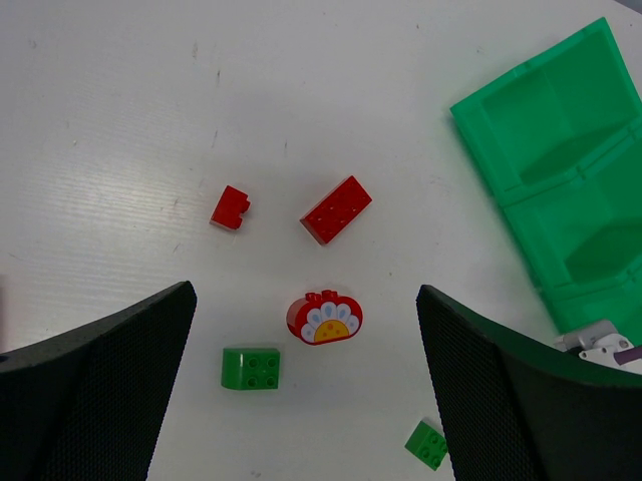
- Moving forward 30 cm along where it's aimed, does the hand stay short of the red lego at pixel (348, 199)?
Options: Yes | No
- No
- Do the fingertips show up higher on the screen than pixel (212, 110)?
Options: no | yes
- no
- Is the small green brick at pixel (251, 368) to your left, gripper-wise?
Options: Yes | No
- Yes
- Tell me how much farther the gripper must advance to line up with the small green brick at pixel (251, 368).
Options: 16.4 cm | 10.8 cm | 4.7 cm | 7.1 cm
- 4.7 cm
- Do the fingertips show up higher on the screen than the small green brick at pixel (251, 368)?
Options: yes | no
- yes
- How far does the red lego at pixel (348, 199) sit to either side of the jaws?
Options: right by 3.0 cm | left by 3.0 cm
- right by 3.0 cm
